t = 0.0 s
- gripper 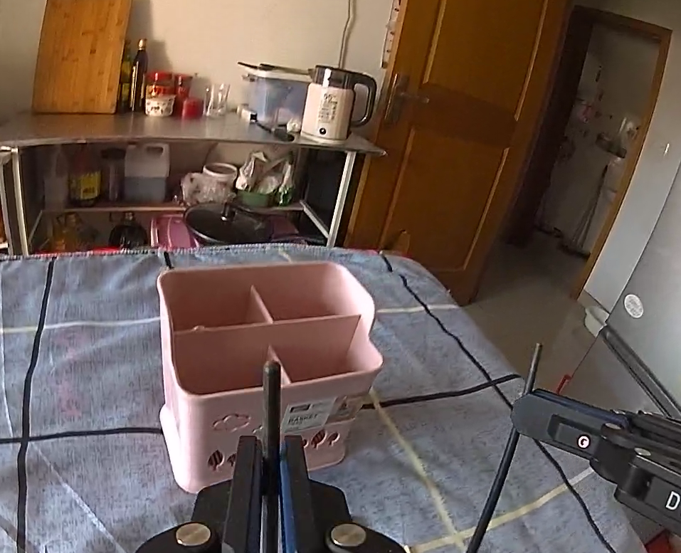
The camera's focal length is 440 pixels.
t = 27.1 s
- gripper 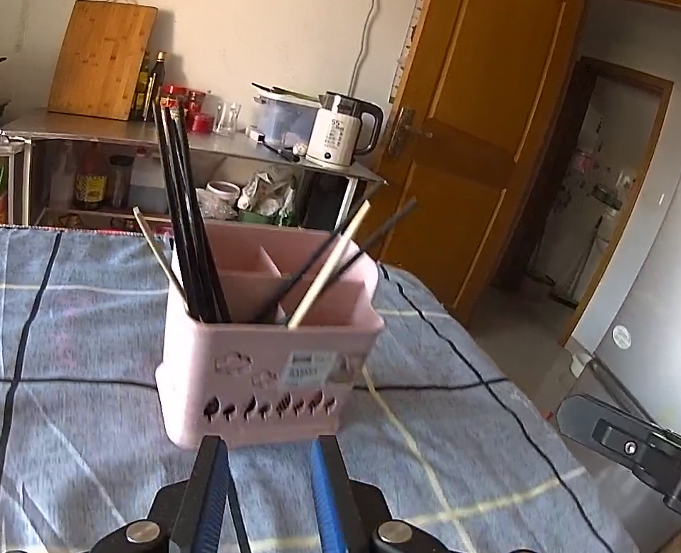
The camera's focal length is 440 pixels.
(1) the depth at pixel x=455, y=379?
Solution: Approx. 0.495m
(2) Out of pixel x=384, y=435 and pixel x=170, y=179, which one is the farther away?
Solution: Pixel x=384, y=435
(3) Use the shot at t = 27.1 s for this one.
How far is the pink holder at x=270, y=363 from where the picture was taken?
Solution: Approx. 0.288m
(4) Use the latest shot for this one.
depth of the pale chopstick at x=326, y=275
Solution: Approx. 0.284m
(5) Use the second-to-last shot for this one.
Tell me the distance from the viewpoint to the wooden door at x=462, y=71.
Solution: Approx. 1.460m
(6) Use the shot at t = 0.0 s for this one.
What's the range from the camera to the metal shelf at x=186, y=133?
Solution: Approx. 1.163m
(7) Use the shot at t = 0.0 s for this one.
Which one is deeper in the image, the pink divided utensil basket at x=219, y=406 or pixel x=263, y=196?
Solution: Pixel x=263, y=196
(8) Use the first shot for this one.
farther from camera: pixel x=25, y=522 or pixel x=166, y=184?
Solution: Pixel x=166, y=184
